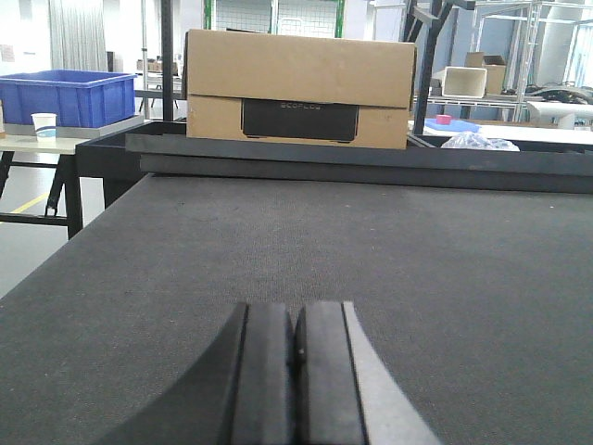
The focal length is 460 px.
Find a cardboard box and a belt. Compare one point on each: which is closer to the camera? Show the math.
Cardboard box: pixel (298, 88), depth ≈ 91.8 cm
Belt: pixel (371, 241), depth ≈ 63.9 cm
Compare the depths: 63.9 < 91.8
Answer: belt
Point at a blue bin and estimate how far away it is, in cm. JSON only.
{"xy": [68, 97], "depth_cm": 143.5}
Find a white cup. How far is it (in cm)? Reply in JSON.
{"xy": [43, 125], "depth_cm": 136.5}
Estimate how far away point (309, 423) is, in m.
0.074
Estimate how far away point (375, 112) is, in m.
0.937
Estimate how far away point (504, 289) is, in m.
0.519
